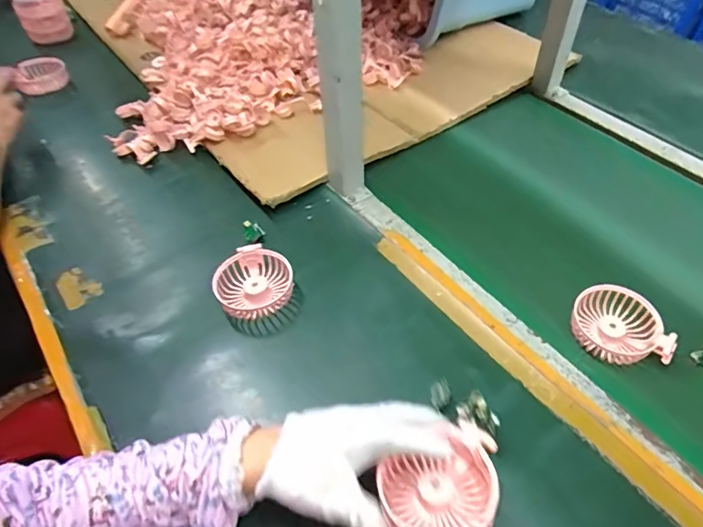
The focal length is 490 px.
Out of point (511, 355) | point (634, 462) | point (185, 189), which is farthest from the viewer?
point (185, 189)

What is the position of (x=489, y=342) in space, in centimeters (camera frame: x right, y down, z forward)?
(15.2, 8.7, 53.5)

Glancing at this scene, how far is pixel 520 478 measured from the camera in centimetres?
44.7

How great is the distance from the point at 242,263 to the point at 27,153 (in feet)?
1.289

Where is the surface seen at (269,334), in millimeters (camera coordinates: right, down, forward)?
(-94, 82, 573)

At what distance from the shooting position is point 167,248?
25.63 inches

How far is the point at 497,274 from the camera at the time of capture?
72.9cm

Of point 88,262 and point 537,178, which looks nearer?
point 88,262

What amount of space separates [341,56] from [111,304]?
389 mm

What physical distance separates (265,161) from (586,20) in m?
0.855

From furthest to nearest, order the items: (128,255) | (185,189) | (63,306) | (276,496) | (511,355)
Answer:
(185,189) → (128,255) → (63,306) → (511,355) → (276,496)

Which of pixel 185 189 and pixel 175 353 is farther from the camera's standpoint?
pixel 185 189

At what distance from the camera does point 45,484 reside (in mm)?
374

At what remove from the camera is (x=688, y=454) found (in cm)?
46.6

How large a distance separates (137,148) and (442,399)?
22.66 inches

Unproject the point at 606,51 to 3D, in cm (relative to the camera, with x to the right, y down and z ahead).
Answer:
(52.2, -43.5, 97.6)

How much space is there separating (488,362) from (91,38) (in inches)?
34.40

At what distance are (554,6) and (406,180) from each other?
362 mm

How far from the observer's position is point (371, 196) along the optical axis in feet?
2.289

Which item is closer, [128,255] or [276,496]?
[276,496]

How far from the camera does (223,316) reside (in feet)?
1.908

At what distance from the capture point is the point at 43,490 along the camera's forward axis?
37.0 centimetres

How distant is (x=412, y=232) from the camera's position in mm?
647
